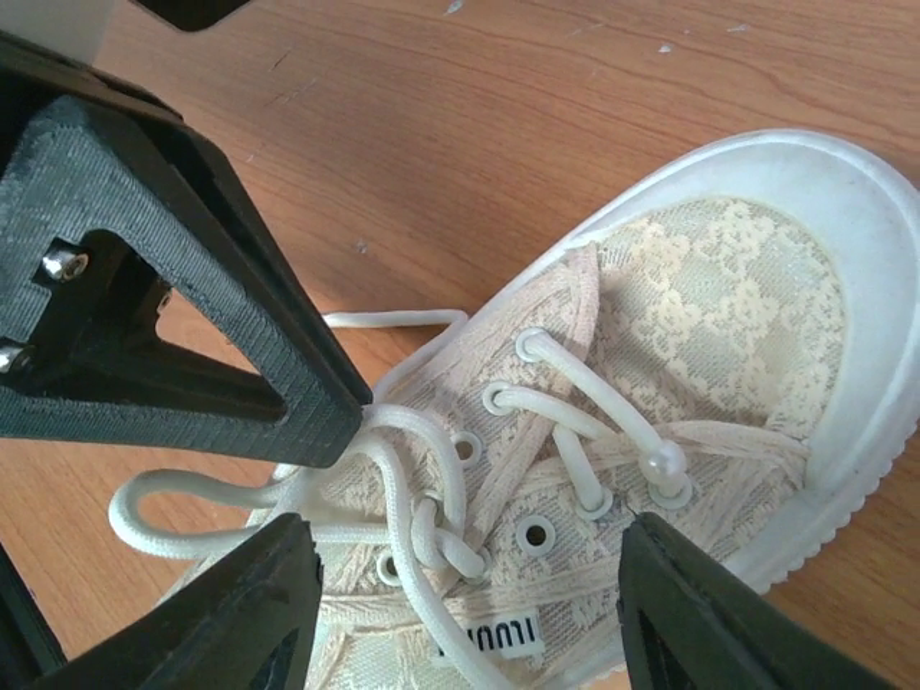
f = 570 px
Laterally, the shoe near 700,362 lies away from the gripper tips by 5.6 centimeters to the right.
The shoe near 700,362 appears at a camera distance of 13.7 centimeters.
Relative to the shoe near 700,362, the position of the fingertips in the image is lower.
